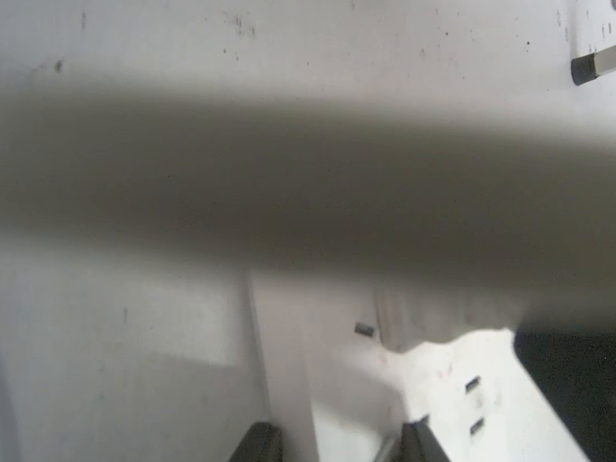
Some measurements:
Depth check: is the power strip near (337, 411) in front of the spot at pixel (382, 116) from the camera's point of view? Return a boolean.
True
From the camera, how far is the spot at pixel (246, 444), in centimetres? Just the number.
8.3
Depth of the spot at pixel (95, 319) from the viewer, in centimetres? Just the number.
8.8
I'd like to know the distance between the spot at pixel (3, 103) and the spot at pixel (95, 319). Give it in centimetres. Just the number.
4.7
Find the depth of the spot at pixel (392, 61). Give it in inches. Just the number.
5.5
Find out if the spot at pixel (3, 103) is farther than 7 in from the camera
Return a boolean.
False
